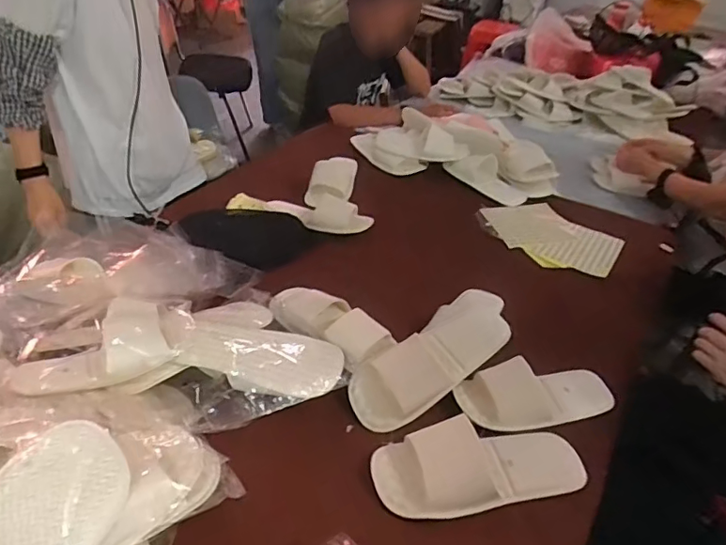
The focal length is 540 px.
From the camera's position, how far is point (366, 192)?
125.1 cm

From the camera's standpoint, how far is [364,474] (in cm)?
68.8

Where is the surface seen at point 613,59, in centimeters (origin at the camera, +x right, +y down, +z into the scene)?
(106.5, -90.5, 230.9)

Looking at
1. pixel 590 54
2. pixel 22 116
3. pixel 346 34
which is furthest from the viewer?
pixel 590 54

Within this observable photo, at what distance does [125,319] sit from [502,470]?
551 mm

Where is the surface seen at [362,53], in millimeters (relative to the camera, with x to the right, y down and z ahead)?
(-5, -833, 2036)

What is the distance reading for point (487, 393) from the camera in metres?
0.783

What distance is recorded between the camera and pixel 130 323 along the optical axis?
727mm

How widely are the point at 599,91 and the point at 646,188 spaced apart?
22.80 inches

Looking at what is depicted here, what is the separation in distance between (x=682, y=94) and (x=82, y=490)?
2519 millimetres

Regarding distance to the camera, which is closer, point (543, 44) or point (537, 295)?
point (537, 295)

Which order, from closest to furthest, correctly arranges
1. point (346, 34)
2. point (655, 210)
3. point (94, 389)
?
point (94, 389) → point (655, 210) → point (346, 34)

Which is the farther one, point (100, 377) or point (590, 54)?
point (590, 54)

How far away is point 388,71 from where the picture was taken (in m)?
2.140

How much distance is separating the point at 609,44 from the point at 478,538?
228.2 cm

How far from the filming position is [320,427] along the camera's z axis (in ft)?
2.361

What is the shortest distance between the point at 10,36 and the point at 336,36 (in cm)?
116.6

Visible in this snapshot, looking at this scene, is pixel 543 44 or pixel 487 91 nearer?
pixel 487 91

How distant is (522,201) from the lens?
1326 mm

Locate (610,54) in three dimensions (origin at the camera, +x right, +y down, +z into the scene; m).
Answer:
(1.038, -0.919, 2.284)

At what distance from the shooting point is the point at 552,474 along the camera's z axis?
0.707 m

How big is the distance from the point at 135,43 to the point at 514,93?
53.41 inches

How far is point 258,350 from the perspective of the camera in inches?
29.56
